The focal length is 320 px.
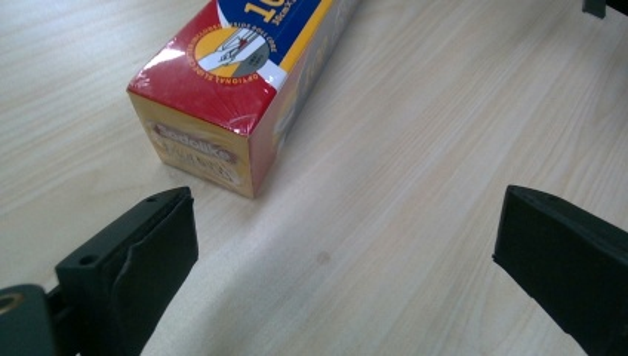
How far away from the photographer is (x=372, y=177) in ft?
0.587

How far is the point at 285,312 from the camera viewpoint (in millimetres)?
139

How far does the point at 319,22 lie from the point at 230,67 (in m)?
0.053

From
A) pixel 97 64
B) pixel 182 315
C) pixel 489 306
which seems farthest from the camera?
pixel 97 64

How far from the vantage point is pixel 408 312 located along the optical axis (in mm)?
147

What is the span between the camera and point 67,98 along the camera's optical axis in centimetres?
17.2

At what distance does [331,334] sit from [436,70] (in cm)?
18.9

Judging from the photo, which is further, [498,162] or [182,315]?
[498,162]

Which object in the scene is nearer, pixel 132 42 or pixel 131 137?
pixel 131 137

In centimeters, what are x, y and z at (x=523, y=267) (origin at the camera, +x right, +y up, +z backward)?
(5.2, -2.2, -8.0)

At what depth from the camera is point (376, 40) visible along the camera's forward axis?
9.28 inches

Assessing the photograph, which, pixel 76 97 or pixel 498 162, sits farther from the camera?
pixel 498 162

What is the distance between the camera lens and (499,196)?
0.186 m

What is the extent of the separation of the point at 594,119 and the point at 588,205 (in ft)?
0.263

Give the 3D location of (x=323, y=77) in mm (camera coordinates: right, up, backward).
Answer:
(6, 65, -209)

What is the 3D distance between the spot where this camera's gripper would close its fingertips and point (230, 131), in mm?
48

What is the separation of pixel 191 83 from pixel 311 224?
0.274 ft

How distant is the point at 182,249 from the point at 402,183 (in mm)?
129

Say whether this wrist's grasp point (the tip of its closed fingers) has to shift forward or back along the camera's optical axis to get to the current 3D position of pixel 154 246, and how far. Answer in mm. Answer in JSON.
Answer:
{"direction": "back", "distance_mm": 43}

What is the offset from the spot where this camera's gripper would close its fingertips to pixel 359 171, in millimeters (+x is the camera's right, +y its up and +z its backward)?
(15, 11, -66)

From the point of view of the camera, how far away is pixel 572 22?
28.9 cm

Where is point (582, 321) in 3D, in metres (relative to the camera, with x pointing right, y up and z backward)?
(0.055, -0.029, -0.065)

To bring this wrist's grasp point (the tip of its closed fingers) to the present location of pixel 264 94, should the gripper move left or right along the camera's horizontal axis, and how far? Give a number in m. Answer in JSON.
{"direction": "left", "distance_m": 0.029}

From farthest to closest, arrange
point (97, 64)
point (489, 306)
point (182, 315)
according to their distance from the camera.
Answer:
point (97, 64)
point (489, 306)
point (182, 315)

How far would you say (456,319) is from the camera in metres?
0.149

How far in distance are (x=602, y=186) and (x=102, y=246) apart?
265 mm

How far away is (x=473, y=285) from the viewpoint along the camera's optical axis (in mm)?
158
